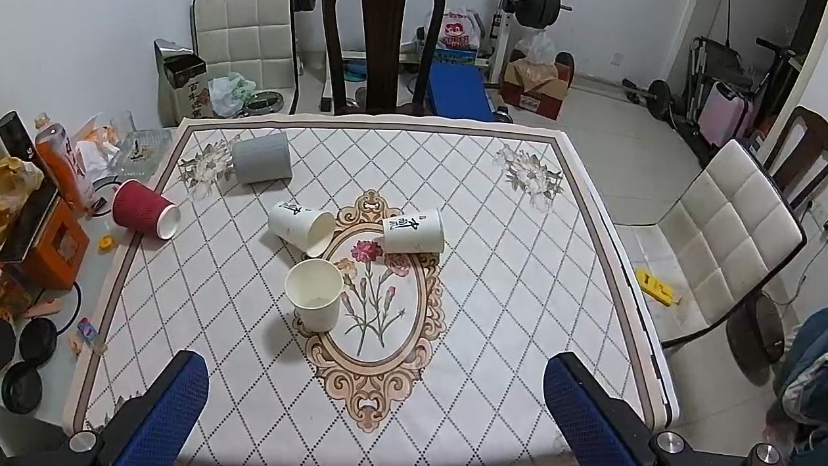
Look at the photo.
Q: Quick check: width of the white paper cup seen at x=313, y=286? Give it in centimeters.
A: 7.4 centimeters
Q: how far between the white paper cup seen at x=313, y=286 and the diamond-pattern cloth seen at x=526, y=295
Give it in centimeters.
A: 33.1 centimeters
Q: Depth of the grey cylindrical cup seen at x=263, y=158 from the viewer? Give it in centimeters.
A: 68.9 centimeters
